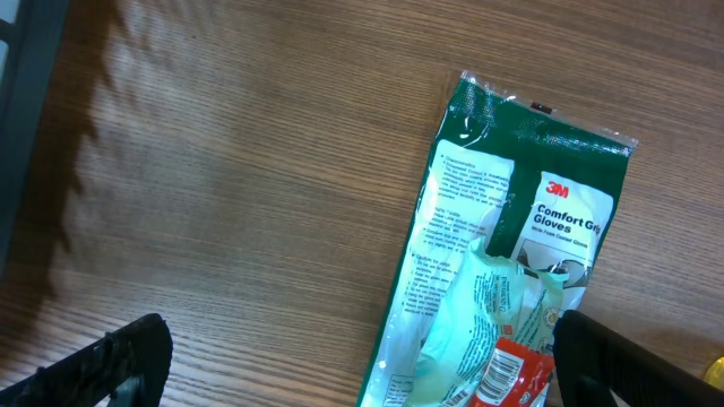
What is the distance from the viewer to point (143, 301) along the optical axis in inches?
9.54

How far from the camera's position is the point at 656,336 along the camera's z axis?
266 mm

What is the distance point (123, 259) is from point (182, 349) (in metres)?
0.07

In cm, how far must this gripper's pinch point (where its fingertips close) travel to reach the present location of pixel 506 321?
14.2

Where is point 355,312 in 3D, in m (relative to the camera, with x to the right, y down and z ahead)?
(-0.005, 0.074, 0.251)

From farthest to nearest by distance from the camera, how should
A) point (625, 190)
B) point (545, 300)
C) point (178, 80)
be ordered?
point (625, 190), point (178, 80), point (545, 300)

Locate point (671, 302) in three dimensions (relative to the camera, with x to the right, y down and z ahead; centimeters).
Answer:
(22.6, 7.2, 26.6)

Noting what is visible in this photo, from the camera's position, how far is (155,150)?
0.24 meters

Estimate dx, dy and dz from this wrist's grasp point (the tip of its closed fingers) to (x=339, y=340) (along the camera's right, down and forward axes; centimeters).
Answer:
(-1.5, 6.0, 15.6)

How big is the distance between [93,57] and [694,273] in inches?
17.49

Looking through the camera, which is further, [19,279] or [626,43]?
[626,43]

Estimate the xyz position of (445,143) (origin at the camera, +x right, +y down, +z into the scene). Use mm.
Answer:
(54, -40, 242)

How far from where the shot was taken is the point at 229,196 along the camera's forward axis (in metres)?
0.24

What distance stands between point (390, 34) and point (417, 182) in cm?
10.2

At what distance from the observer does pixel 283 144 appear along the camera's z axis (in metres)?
0.24

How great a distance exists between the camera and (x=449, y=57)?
0.25m

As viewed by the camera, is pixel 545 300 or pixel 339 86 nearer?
pixel 545 300

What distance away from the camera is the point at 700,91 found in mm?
263

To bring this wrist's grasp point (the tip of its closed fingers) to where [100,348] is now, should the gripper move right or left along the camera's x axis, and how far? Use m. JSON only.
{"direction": "left", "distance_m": 0.051}

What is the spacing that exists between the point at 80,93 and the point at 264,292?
176mm

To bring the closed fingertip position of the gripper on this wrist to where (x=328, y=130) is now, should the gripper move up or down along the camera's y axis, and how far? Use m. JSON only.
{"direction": "up", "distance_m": 0.083}

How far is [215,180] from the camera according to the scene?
0.797 ft

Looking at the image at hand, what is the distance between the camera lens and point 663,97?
0.857 feet

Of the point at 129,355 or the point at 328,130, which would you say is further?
the point at 328,130

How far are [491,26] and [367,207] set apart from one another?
0.497 ft

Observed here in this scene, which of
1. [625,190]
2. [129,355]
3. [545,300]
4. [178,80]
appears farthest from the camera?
[625,190]

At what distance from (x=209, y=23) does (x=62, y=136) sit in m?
0.12
